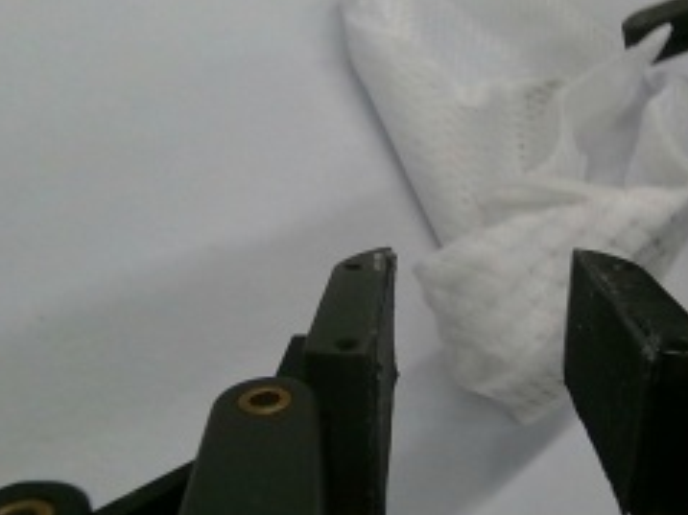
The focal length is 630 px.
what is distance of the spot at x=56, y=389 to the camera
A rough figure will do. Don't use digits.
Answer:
Eighteen centimetres
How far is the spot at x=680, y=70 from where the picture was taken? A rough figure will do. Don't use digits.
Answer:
Forty-two centimetres
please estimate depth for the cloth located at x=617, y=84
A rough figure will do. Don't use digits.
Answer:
Twenty-seven centimetres
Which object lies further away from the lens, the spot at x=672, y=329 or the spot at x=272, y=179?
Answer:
The spot at x=272, y=179
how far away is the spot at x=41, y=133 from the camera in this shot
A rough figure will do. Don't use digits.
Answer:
Twenty-three centimetres
